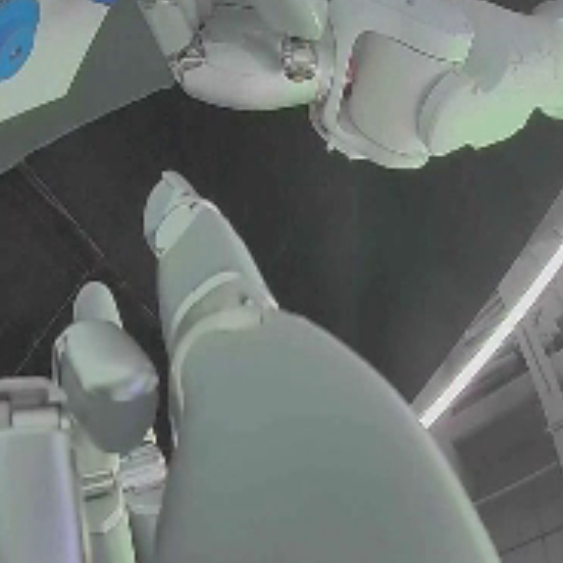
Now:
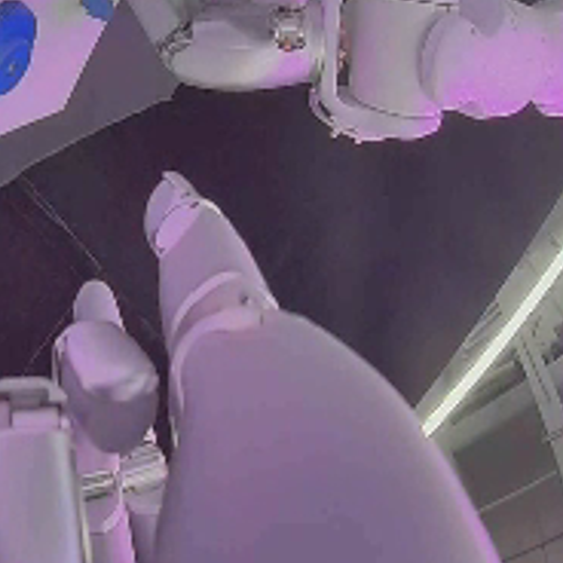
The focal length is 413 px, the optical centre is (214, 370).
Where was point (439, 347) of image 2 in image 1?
[440, 336]
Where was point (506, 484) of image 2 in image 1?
[506, 476]
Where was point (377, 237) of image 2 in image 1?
[379, 225]
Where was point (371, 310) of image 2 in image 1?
[373, 299]
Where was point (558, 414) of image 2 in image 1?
[559, 405]
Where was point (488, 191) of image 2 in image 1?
[490, 181]
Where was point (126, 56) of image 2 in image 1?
[129, 43]
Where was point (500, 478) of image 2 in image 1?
[499, 470]
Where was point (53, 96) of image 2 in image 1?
[56, 81]
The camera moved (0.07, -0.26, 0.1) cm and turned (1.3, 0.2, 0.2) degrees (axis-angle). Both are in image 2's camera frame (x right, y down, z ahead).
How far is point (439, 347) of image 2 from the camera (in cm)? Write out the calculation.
Same point in image 1: (440, 336)
Lens distortion: too large to triangulate
Depth by eye ≈ 130.4 cm
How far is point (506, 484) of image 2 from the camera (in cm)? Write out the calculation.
Same point in image 1: (506, 476)
Lens distortion: too large to triangulate
Depth by eye ≈ 245.1 cm
